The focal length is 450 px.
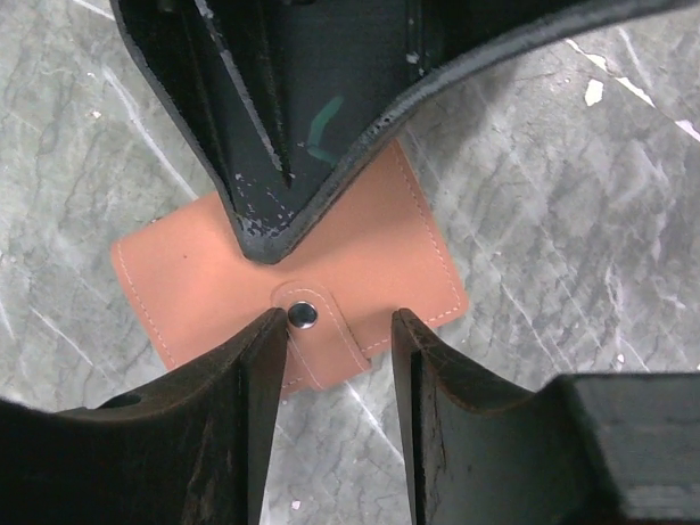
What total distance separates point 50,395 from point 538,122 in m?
0.217

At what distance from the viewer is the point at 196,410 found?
2.79 inches

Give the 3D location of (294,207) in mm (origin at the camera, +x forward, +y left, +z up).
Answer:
(118, 15, 14)

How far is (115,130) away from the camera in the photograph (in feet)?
0.524

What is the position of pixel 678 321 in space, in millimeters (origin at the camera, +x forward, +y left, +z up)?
(178, -133, -24)

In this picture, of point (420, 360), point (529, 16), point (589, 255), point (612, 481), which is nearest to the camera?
point (612, 481)

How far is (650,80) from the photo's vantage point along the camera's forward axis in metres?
0.160

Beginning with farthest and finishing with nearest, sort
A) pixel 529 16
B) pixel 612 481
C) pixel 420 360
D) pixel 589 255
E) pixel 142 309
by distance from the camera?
pixel 589 255
pixel 142 309
pixel 420 360
pixel 529 16
pixel 612 481

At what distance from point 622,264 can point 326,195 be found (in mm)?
131

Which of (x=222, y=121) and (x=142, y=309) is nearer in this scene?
(x=222, y=121)

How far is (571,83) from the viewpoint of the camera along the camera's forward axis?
0.160 meters

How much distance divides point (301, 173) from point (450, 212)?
0.076m

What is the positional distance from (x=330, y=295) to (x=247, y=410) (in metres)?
0.063

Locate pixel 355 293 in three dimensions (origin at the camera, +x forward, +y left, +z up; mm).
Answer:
(150, -2, -10)

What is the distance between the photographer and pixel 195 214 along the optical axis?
14.8 cm

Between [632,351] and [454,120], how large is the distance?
11.9 centimetres

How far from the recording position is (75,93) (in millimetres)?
157

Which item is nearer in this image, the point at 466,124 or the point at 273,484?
the point at 466,124

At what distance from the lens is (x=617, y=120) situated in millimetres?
162

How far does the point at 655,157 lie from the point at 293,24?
0.148 metres

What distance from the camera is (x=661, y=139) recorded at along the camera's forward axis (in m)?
0.164

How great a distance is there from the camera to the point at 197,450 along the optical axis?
6.0cm

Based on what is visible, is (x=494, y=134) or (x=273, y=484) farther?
(x=273, y=484)
